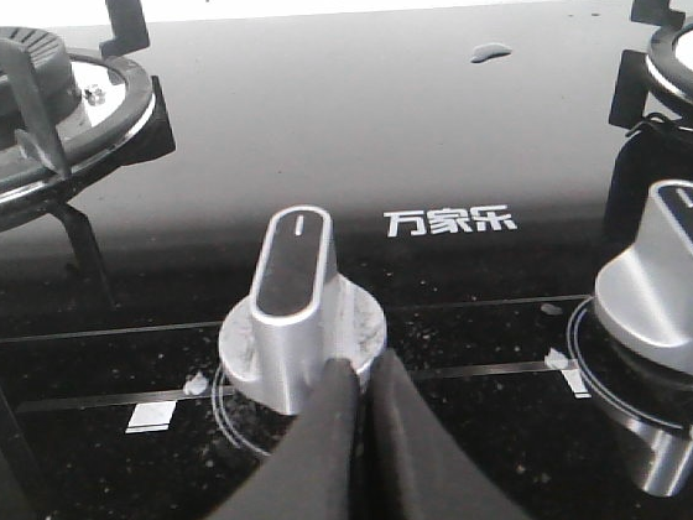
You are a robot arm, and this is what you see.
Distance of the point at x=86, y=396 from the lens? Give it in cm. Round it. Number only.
17
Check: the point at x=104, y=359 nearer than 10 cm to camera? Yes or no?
no
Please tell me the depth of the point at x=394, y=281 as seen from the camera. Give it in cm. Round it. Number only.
20
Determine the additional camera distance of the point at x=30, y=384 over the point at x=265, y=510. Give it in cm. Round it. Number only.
11
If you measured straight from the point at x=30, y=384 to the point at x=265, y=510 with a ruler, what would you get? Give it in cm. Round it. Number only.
14
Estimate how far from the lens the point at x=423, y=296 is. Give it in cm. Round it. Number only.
19
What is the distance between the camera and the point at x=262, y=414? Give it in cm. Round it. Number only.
16
